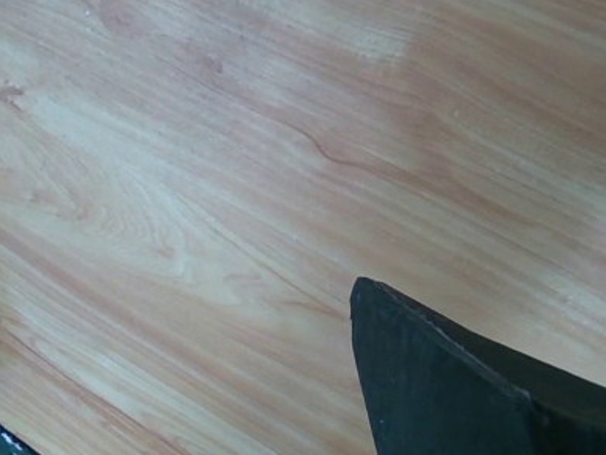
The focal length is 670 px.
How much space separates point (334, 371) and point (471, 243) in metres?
0.08

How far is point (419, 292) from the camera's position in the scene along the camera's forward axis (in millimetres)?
280

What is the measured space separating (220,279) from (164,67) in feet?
0.32

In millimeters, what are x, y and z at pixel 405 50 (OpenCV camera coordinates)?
(35, -63, 250)

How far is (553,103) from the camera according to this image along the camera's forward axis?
0.801 feet

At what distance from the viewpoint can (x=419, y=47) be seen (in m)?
0.25

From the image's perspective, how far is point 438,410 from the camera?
0.358 feet

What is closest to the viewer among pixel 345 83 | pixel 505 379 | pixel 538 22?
pixel 505 379

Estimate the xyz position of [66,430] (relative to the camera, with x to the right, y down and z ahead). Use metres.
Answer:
(-0.136, 0.118, 0.368)

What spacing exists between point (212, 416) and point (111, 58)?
17.9 centimetres

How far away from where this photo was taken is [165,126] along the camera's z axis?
11.29 inches

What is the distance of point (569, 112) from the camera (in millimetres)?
244

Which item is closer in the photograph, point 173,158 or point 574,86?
point 574,86

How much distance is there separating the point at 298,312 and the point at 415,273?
5.3 centimetres

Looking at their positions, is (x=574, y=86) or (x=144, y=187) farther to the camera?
(x=144, y=187)

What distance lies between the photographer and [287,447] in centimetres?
32.4

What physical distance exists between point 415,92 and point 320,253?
75 mm

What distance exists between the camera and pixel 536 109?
246 mm

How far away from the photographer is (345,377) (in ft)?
0.99

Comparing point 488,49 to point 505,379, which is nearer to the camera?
point 505,379

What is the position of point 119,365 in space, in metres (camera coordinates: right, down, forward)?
(-0.096, 0.072, 0.339)

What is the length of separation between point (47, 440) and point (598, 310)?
0.29m

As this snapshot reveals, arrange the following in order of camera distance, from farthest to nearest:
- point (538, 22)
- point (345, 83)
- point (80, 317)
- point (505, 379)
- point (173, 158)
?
point (80, 317)
point (173, 158)
point (345, 83)
point (538, 22)
point (505, 379)
